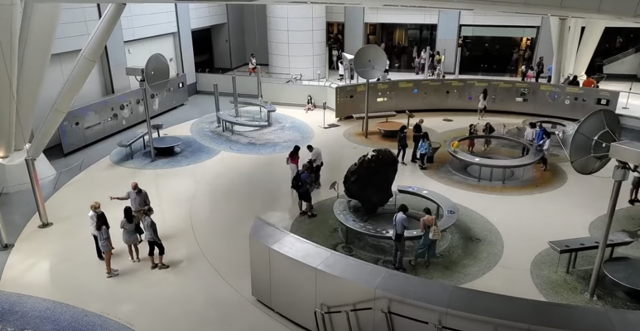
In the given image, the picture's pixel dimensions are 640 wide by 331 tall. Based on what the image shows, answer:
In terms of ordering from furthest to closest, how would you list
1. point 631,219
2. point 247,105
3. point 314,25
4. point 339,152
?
point 314,25 → point 247,105 → point 339,152 → point 631,219

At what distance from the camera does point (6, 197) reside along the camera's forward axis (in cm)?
1399

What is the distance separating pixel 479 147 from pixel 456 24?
14.6m

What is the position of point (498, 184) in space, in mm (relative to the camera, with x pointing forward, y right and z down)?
(14352, 5523, 577)

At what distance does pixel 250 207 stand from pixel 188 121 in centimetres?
1008

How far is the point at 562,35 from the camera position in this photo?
74.0 feet

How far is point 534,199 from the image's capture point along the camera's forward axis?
523 inches

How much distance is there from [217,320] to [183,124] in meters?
13.9

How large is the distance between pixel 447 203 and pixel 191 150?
10.2 meters

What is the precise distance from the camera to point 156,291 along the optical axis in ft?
30.9

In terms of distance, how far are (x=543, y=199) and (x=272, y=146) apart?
9620 millimetres

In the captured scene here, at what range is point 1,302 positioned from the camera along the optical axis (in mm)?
9164

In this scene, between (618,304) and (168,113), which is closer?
(618,304)

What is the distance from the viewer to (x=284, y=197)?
44.4 ft

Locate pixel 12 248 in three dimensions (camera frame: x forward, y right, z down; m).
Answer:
(10.98, -7.26, 1.97)

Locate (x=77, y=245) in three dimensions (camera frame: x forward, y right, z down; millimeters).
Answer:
(11070, -5786, 1915)

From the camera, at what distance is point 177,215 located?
12555 millimetres

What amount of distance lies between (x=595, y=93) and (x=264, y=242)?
59.5 feet

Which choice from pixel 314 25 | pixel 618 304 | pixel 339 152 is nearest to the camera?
pixel 618 304

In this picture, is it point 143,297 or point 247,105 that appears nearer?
point 143,297

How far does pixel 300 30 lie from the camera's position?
92.0ft

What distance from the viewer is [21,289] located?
9477mm
